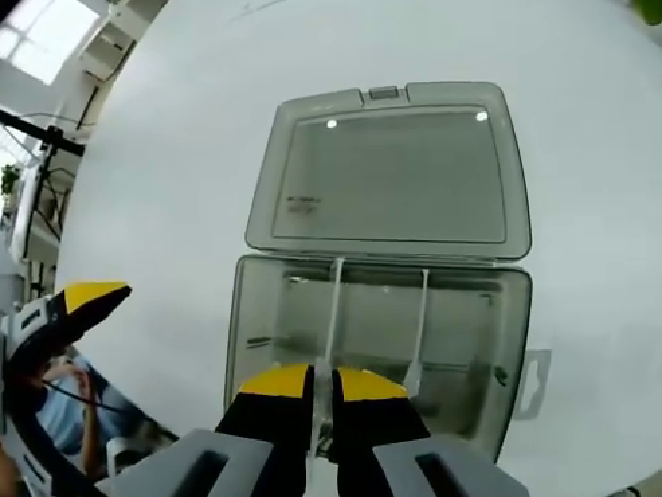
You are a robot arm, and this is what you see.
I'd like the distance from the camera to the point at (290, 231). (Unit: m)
About 0.173 m
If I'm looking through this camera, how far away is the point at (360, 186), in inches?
About 6.6 in
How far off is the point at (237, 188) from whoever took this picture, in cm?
About 23.4 cm
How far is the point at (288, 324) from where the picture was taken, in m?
About 0.192 m
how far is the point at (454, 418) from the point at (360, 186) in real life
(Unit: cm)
About 15.7 cm
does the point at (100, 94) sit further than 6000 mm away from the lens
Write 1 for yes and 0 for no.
0
